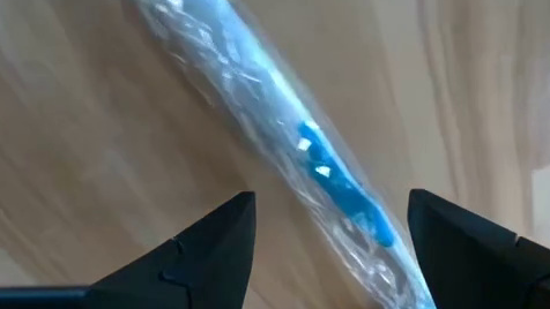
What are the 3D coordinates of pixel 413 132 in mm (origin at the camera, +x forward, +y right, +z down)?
(113, 43, -7)

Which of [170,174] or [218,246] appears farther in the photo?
[170,174]

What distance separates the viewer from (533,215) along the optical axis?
0.454 feet

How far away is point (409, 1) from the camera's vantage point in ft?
0.315

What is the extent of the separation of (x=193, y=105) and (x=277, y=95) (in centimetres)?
2.2

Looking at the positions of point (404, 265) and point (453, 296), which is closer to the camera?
point (453, 296)

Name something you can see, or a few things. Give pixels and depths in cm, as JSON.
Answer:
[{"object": "blue toothbrush", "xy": [340, 183], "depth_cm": 11.6}]

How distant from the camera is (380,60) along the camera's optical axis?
4.00 inches

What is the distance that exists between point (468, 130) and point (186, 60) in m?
0.089

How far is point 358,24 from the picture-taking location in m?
0.097

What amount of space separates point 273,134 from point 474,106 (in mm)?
65

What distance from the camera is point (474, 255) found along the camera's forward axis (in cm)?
7.1

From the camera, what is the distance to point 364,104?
106 mm

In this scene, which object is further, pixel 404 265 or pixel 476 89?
pixel 404 265

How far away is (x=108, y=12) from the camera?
8.7 cm

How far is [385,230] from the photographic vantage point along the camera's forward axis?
127 millimetres

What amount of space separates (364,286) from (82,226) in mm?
96

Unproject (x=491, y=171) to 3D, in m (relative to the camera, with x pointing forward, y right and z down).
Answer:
(0.126, 0.076, 0.006)
